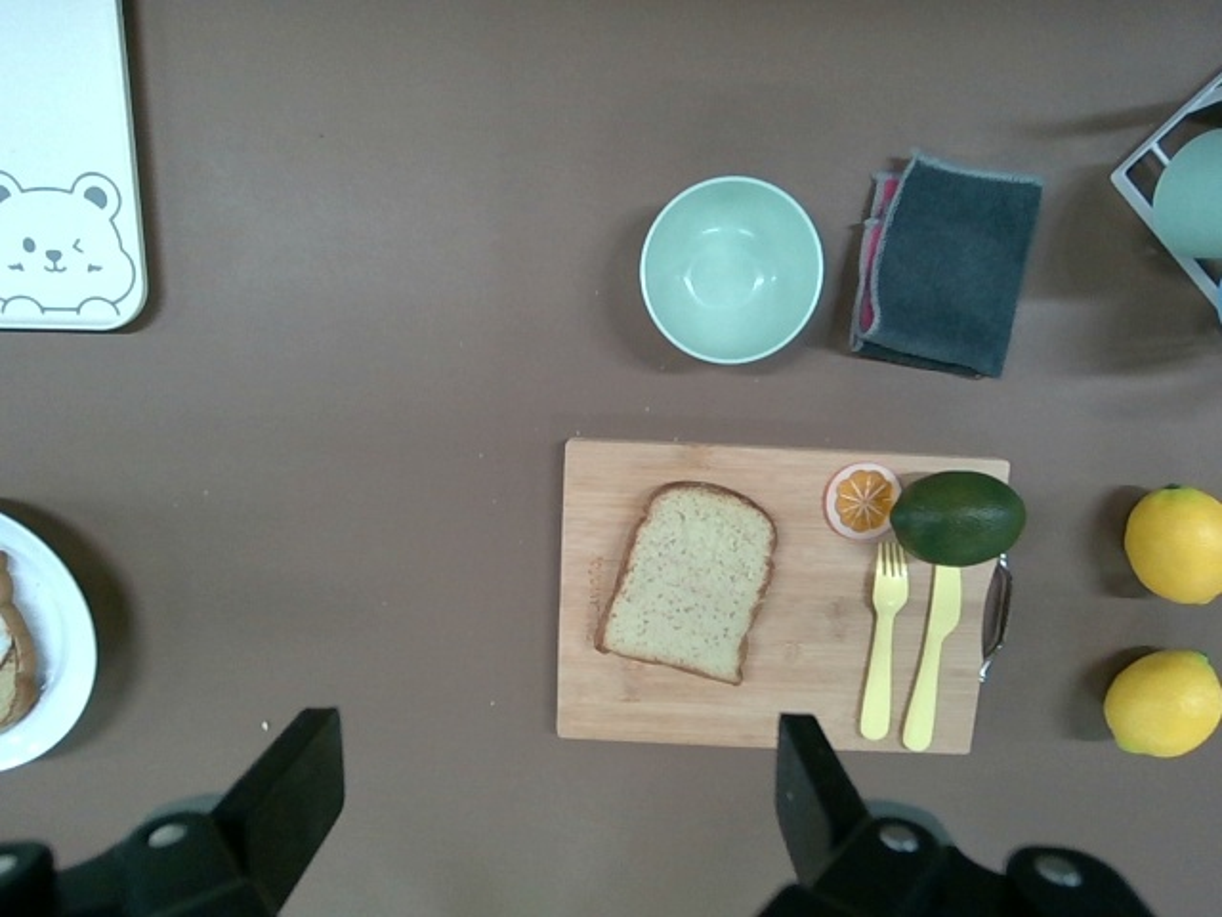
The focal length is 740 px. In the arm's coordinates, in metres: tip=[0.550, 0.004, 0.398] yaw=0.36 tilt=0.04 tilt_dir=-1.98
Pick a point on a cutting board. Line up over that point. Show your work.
Cutting board: at (812, 629)
Where the gripper would land: (609, 468)
Error right in the image ~ 0.156 m
Error up in the image ~ -0.128 m
Image right, in the arm's axes = (cos(yaw), sin(yaw)) = (cos(0.36), sin(0.36)) = (0.936, 0.352)
Image up, in the arm's axes = (-sin(yaw), cos(yaw)) = (-0.352, 0.936)
Move = error right * image right + error up * image up = 0.156 * (0.936, 0.352) + (-0.128) * (-0.352, 0.936) = (0.191, -0.065) m
Goal = tip + move = (0.550, 0.004) + (0.191, -0.065) = (0.741, -0.061) m
Distance to move = sqrt(0.191**2 + (-0.065)**2) = 0.202 m
Lined up to begin with (within 0.02 m)? 0.202 >= 0.02, so no
